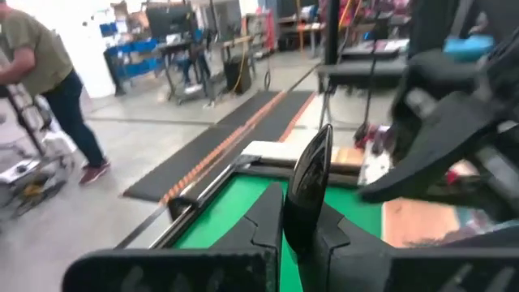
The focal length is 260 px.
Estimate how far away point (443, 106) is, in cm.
14.9
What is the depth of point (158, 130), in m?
3.479
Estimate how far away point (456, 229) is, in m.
0.388
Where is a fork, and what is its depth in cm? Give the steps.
Pixel: (312, 182)
Edge pixels: (287, 185), (325, 194)
Apparent size = sqrt((325 - 287)**2 + (194 - 185)**2) = 39 px
Real size ~ 1.3 cm
Distance = focal length * real size / apparent size = 260 * 1.3 / 39 = 8.7 cm
